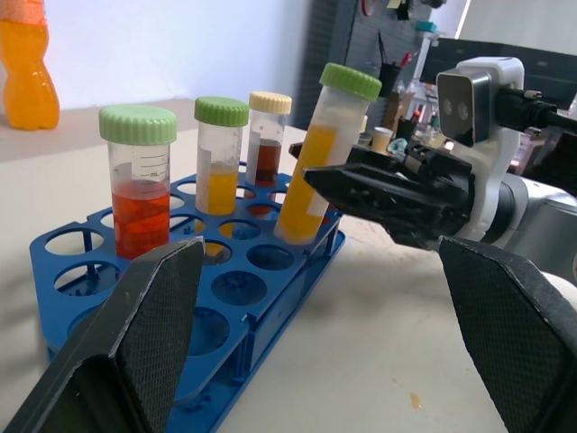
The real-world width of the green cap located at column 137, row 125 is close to 3.3 centimetres.
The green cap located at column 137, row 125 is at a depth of 15.6 centimetres.
